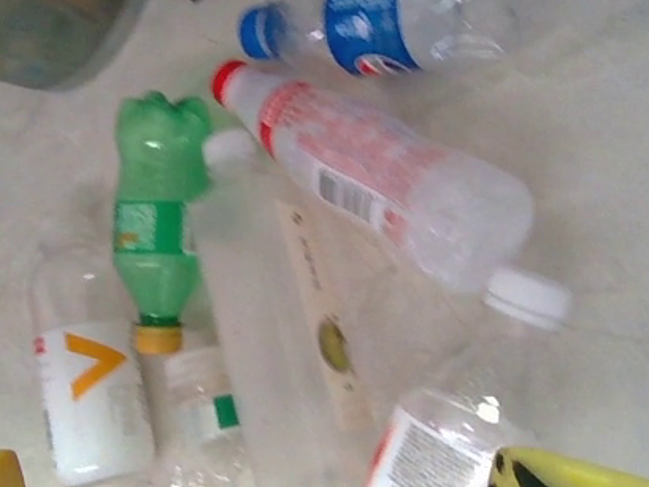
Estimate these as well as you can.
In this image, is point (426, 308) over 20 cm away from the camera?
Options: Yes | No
Yes
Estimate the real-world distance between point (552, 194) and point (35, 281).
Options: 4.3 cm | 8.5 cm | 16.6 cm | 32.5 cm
32.5 cm
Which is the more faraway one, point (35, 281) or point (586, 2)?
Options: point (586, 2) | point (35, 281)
point (35, 281)
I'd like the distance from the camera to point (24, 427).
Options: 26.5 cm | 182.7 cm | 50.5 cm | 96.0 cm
50.5 cm
